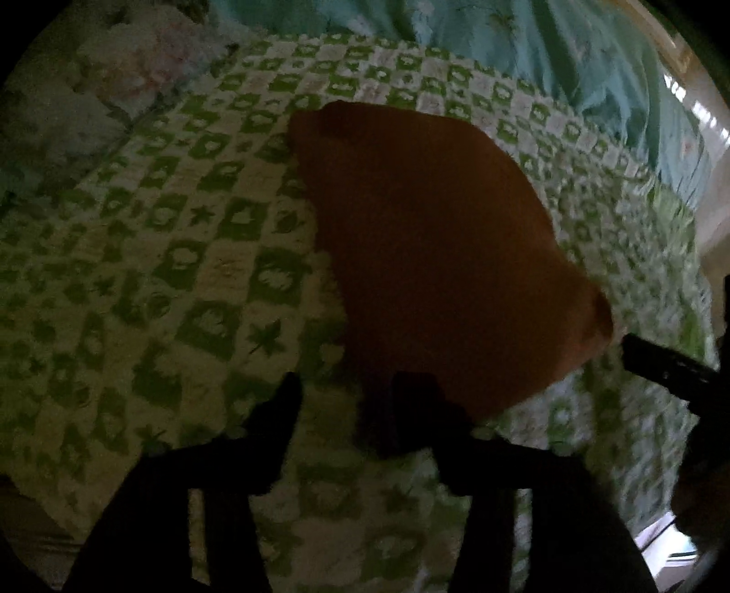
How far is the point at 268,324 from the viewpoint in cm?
17.2

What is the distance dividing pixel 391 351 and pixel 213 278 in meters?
0.13

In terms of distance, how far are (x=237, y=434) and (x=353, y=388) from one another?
4.03 inches

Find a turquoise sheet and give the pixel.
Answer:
(570, 59)

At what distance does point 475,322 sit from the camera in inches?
6.43

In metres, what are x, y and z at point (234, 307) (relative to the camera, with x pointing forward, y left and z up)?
(0.172, 0.083, -0.001)

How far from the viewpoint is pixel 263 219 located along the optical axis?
0.666 feet

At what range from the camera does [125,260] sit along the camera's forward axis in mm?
165

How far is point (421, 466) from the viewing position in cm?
14.5

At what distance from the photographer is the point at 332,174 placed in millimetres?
202

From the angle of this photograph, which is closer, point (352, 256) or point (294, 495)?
point (294, 495)

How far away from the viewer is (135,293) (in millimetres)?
157

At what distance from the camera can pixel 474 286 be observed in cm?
17.2

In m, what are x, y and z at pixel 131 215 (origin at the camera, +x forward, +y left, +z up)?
(0.182, 0.209, 0.081)

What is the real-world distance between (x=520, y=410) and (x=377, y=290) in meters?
0.14

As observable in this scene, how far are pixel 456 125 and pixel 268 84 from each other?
0.24m

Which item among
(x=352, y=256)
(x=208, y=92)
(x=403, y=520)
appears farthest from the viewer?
(x=208, y=92)

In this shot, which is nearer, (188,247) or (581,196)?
(188,247)
